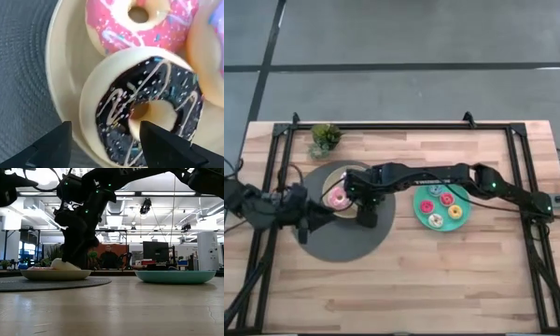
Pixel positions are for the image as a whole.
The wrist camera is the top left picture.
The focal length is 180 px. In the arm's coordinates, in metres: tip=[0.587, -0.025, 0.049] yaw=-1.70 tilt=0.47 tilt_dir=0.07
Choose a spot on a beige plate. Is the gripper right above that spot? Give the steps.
Beige plate: at (61, 84)
Spot straight below the gripper: (109, 130)
Error right in the image ≈ -0.036 m
Error up in the image ≈ 0.033 m
Image right, in the arm's axes = (cos(yaw), sin(yaw)) = (cos(-1.70), sin(-1.70)) = (-0.129, -0.992)
Image up, in the arm's axes = (-sin(yaw), cos(yaw)) = (0.992, -0.129)
Move = error right · image right + error up · image up = -0.036 · (-0.129, -0.992) + 0.033 · (0.992, -0.129) = (0.037, 0.031) m
Goal = tip + move = (0.587, -0.025) + (0.037, 0.031) = (0.624, 0.006) m
Length of the move = √(0.037² + 0.031²) = 0.048 m
Lined up (within 0.02 m)? 0.048 ≥ 0.02, so no
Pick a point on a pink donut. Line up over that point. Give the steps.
Pink donut: at (139, 25)
Spot straight below the gripper: (109, 130)
Error right in the image ≈ 0.021 m
Error up in the image ≈ 0.072 m
Image right, in the arm's axes = (cos(yaw), sin(yaw)) = (cos(-1.70), sin(-1.70)) = (-0.129, -0.992)
Image up, in the arm's axes = (-sin(yaw), cos(yaw)) = (0.992, -0.129)
Move = error right · image right + error up · image up = 0.021 · (-0.129, -0.992) + 0.072 · (0.992, -0.129) = (0.069, -0.030) m
Goal = tip + move = (0.587, -0.025) + (0.069, -0.030) = (0.656, -0.055) m
Length of the move = √(0.069² + (-0.030)²) = 0.075 m
Lined up already (within 0.02 m)? 0.075 ≥ 0.02, so no
